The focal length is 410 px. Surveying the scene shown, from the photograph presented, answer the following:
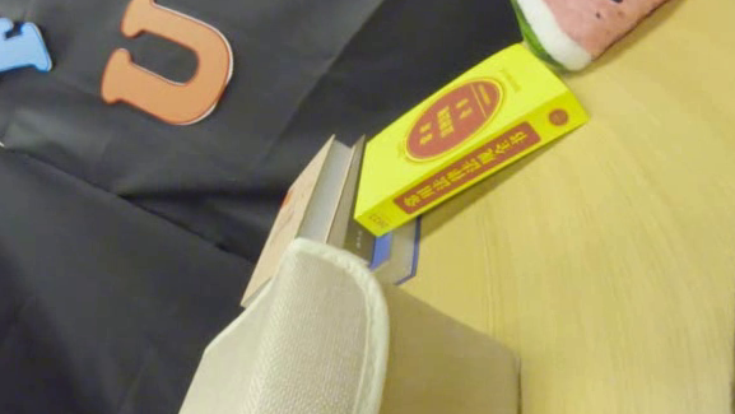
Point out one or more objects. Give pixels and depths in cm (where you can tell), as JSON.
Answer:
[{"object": "yellow carton", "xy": [465, 134], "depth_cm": 40.2}, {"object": "wooden table", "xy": [650, 249]}, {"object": "box", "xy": [452, 401], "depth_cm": 17.2}]

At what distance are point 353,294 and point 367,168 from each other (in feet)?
1.247

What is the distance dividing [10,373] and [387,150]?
94.8 cm

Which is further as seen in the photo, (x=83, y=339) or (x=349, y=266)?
(x=83, y=339)

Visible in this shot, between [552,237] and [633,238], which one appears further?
[552,237]

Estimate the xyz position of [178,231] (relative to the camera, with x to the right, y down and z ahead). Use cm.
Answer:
(-49.5, 5.9, 101.0)

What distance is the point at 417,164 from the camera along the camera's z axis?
43.4 centimetres

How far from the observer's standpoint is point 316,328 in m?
0.141

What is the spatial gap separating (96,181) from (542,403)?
1.189m

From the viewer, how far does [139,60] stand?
78.0 centimetres

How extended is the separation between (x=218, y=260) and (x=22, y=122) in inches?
32.39

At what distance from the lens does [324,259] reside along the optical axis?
16.8 centimetres

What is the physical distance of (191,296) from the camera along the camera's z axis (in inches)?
36.31

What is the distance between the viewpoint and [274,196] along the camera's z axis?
3.131ft

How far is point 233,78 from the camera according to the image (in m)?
0.786

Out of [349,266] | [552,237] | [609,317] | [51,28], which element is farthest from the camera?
[51,28]

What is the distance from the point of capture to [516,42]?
2.073ft

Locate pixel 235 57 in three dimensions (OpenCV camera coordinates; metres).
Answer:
(-0.245, -0.361, 0.755)
